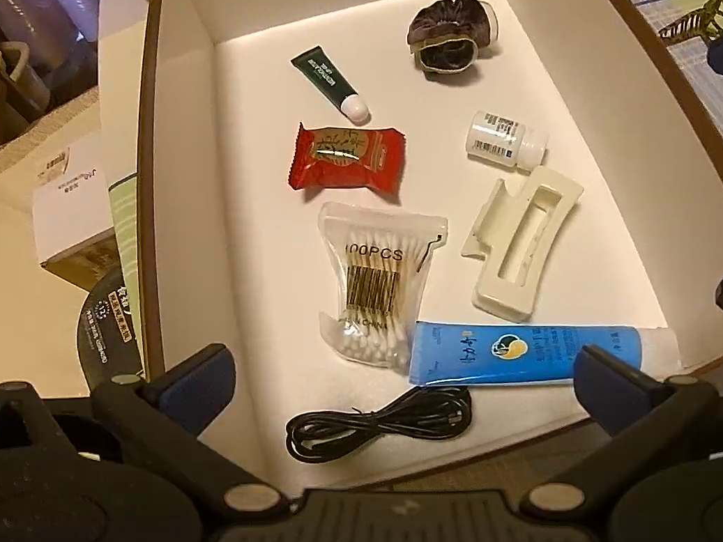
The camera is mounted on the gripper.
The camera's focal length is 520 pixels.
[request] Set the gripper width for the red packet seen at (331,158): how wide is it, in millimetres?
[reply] Approx. 35 mm.
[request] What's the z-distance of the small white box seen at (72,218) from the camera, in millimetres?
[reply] Approx. 430 mm.
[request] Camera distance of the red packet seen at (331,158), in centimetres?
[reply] Approx. 29.9 cm.
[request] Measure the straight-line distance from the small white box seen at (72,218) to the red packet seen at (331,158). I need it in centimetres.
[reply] Approx. 31.0 cm.
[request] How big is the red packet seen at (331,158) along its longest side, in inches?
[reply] Approx. 2.6 in.
